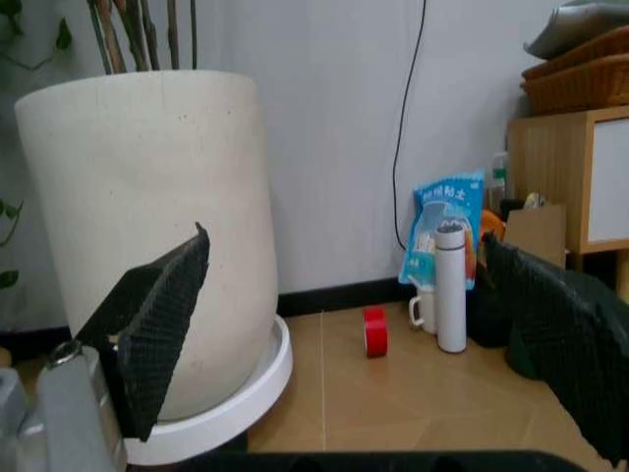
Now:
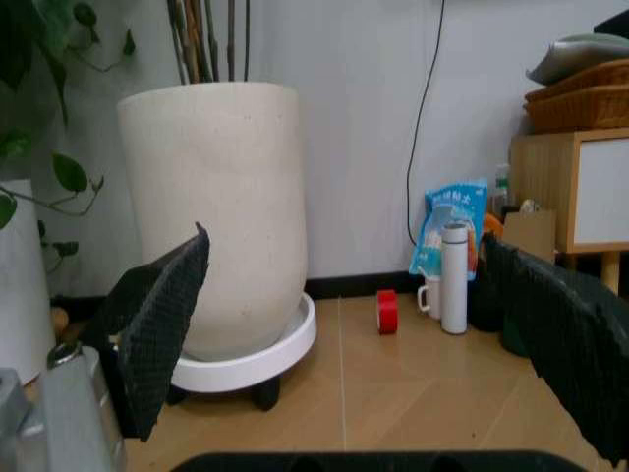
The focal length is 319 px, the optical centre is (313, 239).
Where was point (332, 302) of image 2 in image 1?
[313, 318]
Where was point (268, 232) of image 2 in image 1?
[221, 259]
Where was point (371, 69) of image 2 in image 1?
[348, 51]
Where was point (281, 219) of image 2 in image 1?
[237, 241]
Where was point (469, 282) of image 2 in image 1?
[467, 292]
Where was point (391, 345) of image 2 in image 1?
[381, 371]
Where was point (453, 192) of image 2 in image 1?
[445, 187]
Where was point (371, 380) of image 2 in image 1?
[357, 422]
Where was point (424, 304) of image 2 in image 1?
[417, 317]
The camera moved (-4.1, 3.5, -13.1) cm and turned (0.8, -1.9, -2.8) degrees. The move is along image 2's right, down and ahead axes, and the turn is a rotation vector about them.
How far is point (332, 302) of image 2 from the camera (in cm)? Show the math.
Match in image 1: (313, 318)
Lens distortion: small, but non-square pixels can throw off triangulation
Depth by eye ≈ 112.4 cm
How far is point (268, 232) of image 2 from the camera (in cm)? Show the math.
Match in image 1: (221, 259)
Lens distortion: small
Without the rotation = (221, 259) rotated by (-0.8, 1.9, 2.8) degrees = (231, 259)
Disparity in x = 231 − 268 = -37 px
Pixels from centre = 231 − 313 = -82 px
Depth = (focal length × move right − pixels from centre × move ahead) / disparity = (319 × (-4.1) − (-82) × (-13.1)) / (-37) = (-1307.9 − 1074.2) / (-37) = -2382.1 / (-37) = 64.4 cm
